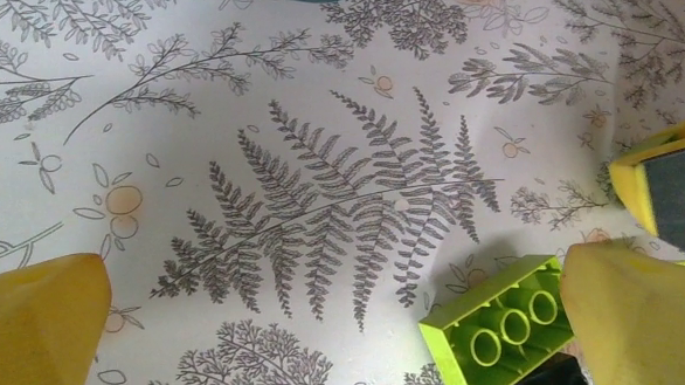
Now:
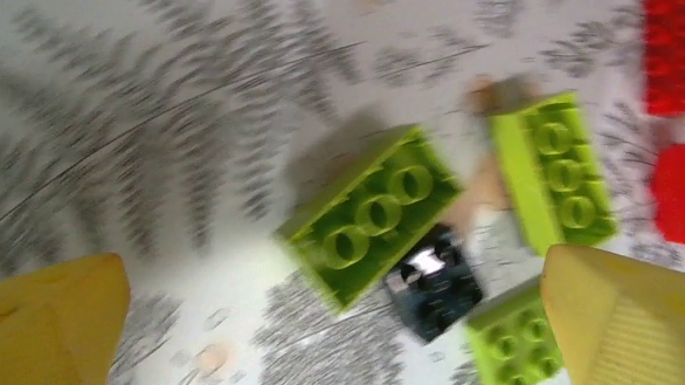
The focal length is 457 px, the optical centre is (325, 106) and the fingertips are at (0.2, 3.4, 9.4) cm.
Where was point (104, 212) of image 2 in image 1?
[293, 268]
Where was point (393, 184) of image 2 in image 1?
[525, 303]
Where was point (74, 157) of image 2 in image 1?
[282, 217]
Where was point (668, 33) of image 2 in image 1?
out of view
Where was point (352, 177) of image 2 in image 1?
[497, 288]
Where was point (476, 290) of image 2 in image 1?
out of view
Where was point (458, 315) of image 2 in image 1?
out of view
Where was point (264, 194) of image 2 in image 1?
[412, 287]
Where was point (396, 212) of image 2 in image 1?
[525, 329]
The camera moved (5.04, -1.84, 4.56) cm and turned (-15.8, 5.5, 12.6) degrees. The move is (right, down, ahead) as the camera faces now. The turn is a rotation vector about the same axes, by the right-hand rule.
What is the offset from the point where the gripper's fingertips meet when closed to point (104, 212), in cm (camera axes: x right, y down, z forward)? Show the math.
Match in image 1: (293, 268)
Lens distortion: small
With the camera's turn undone = (293, 268) rotated by (15.8, -5.5, -12.6) degrees = (273, 145)
Parallax in x = 273 - 104 = 169 px
Pixels from centre = 273 - 325 = -52 px
Depth = (focal length × move right - pixels from centre × move ahead) / parallax = (457 × 5.04 - (-52) × 4.56) / 169 = (2303.28 - (-237.12)) / 169 = 2540.4 / 169 = 15.0 cm
Right of the camera = (x - centre x) × depth / focal length = (104 - 325) × 15.0 / 457 = -7.3 cm
Down from the camera = (y - centre y) × depth / focal length = (212 - 106) × 15.0 / 457 = 3.5 cm
Offset = (right, down, depth) - fingertips = (-7.3, 3.5, 15.0) - (0.2, 3.4, 9.4) = (-7.5, 0.1, 5.6) cm
Between the fingers? no
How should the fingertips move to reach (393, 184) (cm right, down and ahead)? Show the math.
Match in image 1: (525, 303)
Lens distortion: small
With the camera's turn undone = (525, 303) rotated by (15.8, -5.5, -12.6) degrees = (485, 125)
Parallax in x = 485 - 393 = 92 px
Pixels from centre = 485 - 325 = 160 px
Depth = (focal length × move right - pixels from centre × move ahead) / parallax = (457 × 5.04 - 160 × 4.56) / 92 = (2303.28 - 729.6) / 92 = 1573.68 / 92 = 17.1 cm
Right of the camera = (x - centre x) × depth / focal length = (393 - 325) × 17.1 / 457 = 2.5 cm
Down from the camera = (y - centre y) × depth / focal length = (184 - 106) × 17.1 / 457 = 2.9 cm
Offset = (right, down, depth) - fingertips = (2.5, 2.9, 17.1) - (0.2, 3.4, 9.4) = (2.3, -0.5, 7.7) cm
Between the fingers? no
